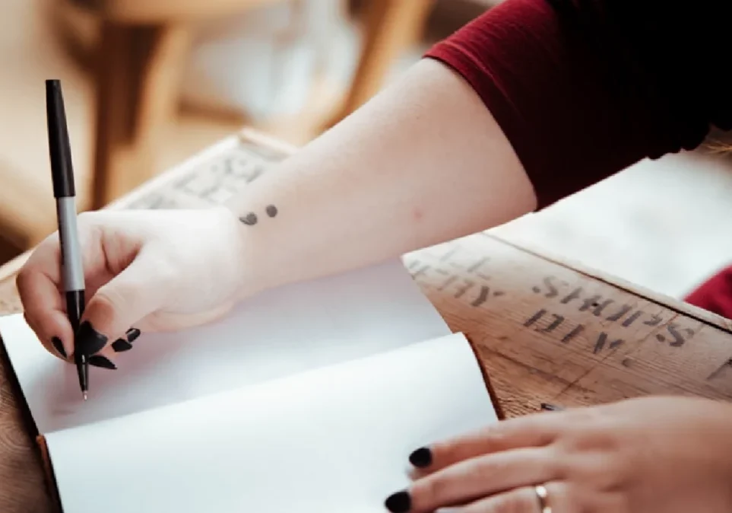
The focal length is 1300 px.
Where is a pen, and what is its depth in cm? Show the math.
Location: (66, 219)
Opposite edges: (52, 80), (84, 399)
Apparent size = sqrt((84 - 52)^2 + (399 - 80)^2) = 321 px
Actual size: about 14.1 cm
Depth = focal length * actual size / apparent size = 1300 * 14.1 / 321 = 57.1 cm
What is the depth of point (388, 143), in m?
0.65
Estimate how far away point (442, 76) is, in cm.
66.3
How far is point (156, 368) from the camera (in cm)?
59.6
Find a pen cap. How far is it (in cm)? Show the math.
Location: (58, 142)
Opposite edges: (52, 80), (65, 197)
Apparent size = sqrt((65 - 52)^2 + (197 - 80)^2) = 118 px
Actual size: about 5.2 cm
Depth = focal length * actual size / apparent size = 1300 * 5.2 / 118 = 57.3 cm
